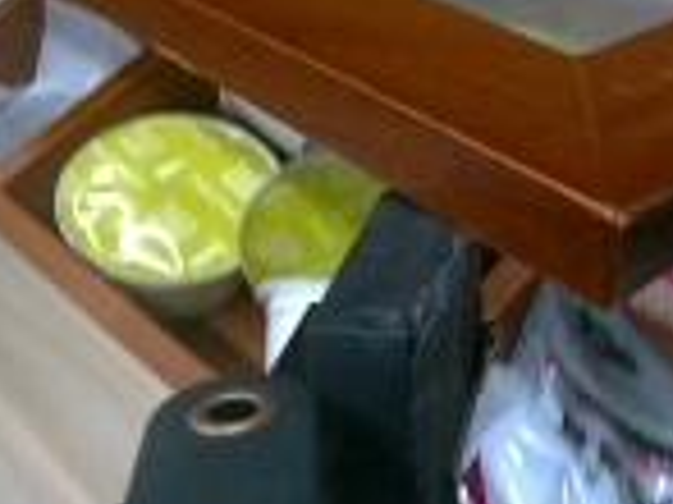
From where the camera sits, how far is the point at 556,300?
179 mm

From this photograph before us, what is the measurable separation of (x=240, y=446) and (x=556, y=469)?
120mm

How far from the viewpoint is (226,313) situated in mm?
264

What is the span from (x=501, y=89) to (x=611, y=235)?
0.021 meters

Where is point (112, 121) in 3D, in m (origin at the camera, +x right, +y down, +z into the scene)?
(-0.054, -0.034, 0.269)

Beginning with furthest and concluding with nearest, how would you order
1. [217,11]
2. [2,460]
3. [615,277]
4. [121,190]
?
1. [2,460]
2. [121,190]
3. [217,11]
4. [615,277]

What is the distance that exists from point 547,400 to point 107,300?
96 millimetres

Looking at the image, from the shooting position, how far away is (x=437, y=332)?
7.7cm

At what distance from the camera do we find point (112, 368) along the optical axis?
0.282 m

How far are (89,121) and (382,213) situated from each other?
7.46 inches

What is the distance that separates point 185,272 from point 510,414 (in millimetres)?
95

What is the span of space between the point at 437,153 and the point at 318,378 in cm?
2.1

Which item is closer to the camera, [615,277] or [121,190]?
[615,277]

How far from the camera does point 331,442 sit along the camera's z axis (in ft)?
0.240

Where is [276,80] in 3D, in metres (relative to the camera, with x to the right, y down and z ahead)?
(-0.005, -0.016, 0.095)

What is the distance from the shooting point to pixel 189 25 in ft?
0.339

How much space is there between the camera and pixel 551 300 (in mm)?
179

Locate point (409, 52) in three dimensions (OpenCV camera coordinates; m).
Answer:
(0.007, -0.019, 0.093)

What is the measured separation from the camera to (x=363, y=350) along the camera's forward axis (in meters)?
0.073

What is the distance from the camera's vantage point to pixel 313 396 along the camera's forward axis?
0.242ft

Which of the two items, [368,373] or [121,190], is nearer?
[368,373]

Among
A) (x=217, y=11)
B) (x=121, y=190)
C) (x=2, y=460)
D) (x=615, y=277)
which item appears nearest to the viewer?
(x=615, y=277)

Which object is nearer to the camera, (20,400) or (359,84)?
(359,84)
